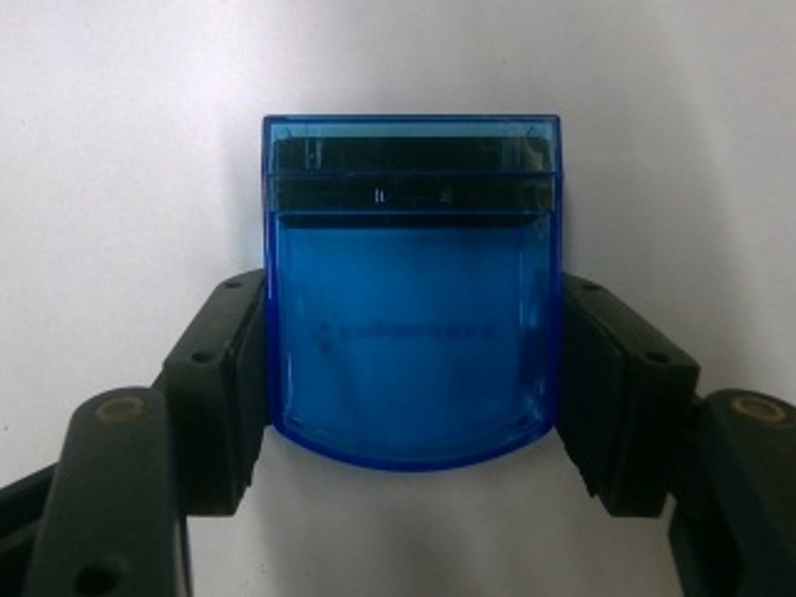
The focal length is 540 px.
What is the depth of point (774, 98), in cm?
11.3
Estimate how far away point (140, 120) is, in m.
0.113
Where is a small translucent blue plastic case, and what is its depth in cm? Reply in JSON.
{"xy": [411, 202], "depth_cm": 8.2}
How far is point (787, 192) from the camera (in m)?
0.112
